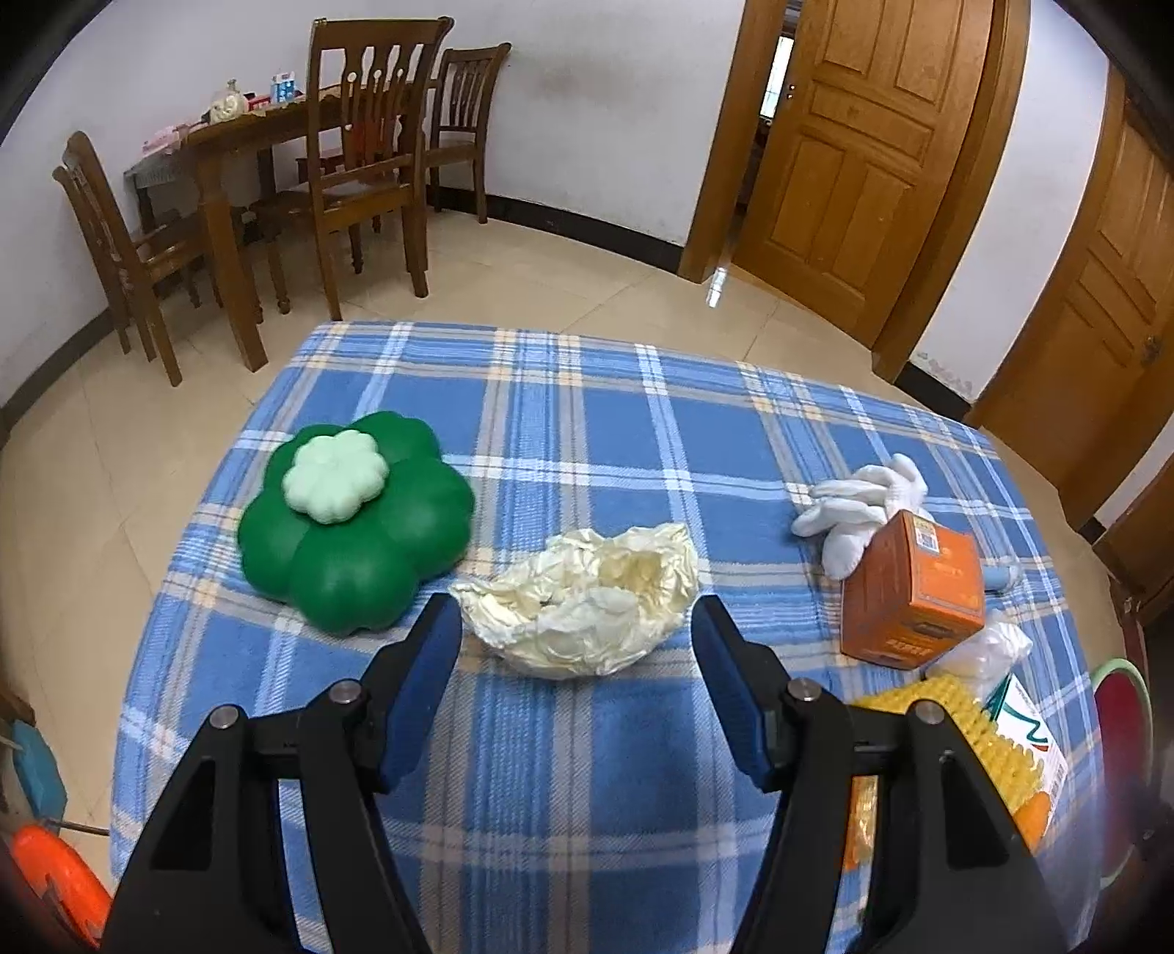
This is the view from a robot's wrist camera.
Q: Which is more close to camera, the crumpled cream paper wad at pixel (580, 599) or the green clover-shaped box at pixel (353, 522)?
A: the crumpled cream paper wad
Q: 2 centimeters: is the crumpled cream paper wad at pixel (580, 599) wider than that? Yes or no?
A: yes
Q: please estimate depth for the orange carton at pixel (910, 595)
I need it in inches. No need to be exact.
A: 5 inches
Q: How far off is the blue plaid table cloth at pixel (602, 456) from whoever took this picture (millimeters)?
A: 208 millimeters
